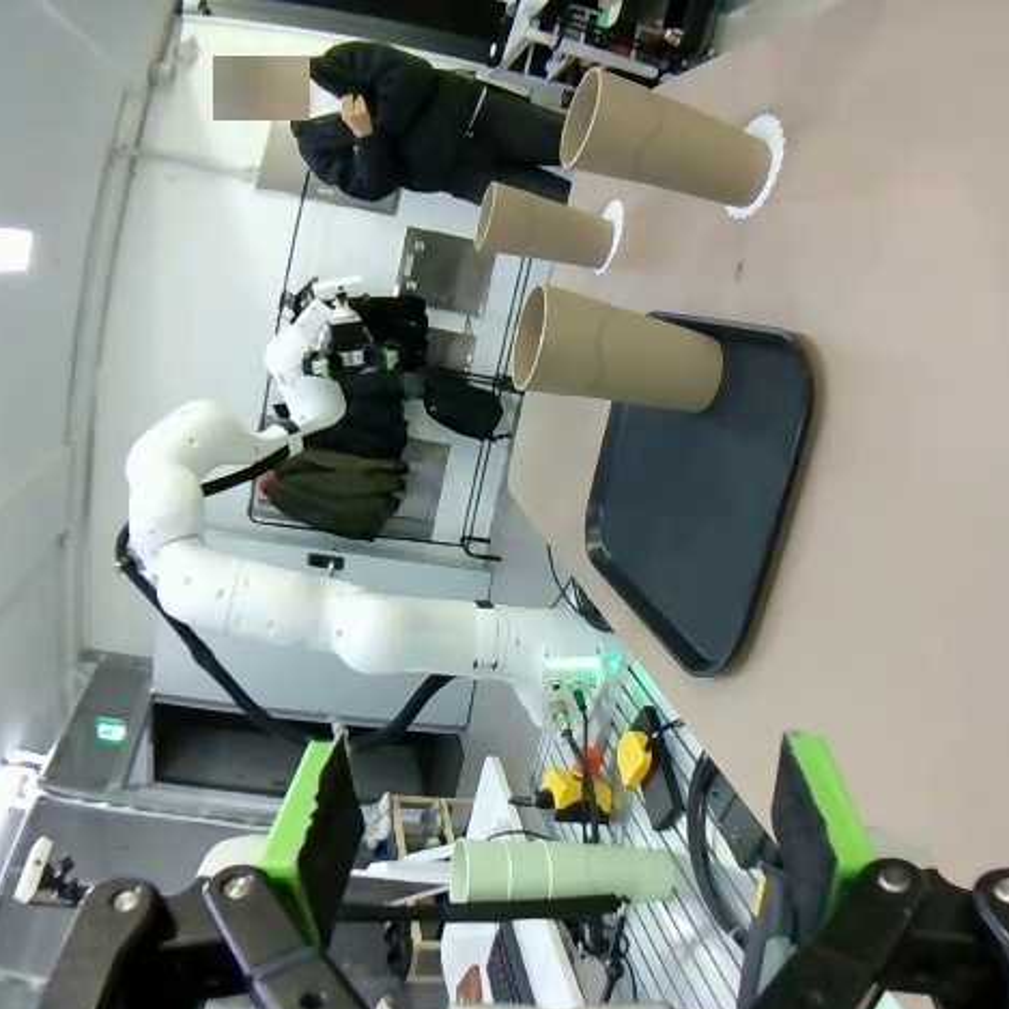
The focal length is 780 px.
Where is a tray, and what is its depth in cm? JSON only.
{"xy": [687, 515], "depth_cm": 64.6}
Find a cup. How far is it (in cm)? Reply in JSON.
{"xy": [581, 345], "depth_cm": 56.7}
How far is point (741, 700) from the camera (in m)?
0.53
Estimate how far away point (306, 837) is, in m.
0.11
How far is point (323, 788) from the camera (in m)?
0.12
